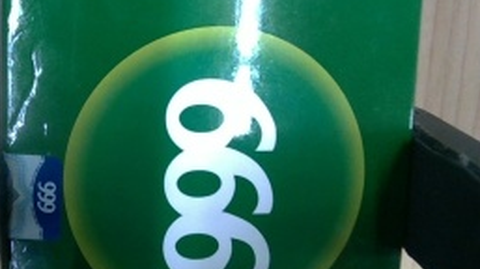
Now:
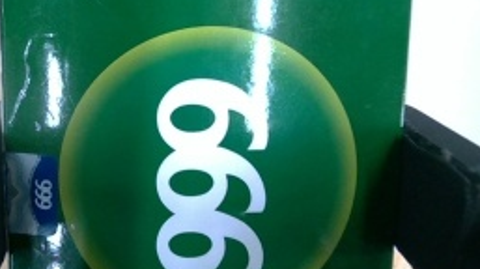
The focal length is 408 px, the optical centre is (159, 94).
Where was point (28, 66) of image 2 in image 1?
moved
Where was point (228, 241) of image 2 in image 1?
moved
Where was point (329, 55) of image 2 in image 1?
moved
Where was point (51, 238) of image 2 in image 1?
moved
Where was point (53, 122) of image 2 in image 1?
moved
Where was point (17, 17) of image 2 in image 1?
moved
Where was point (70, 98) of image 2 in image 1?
moved
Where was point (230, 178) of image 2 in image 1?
moved
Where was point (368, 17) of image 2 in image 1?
moved
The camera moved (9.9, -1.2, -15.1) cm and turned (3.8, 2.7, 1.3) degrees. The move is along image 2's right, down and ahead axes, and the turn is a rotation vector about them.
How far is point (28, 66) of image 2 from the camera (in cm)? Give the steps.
In image 1: it moved, so can't triangulate
Depth by eye ≈ 7.4 cm
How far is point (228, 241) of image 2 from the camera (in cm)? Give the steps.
In image 1: it moved, so can't triangulate
Depth by eye ≈ 7.8 cm
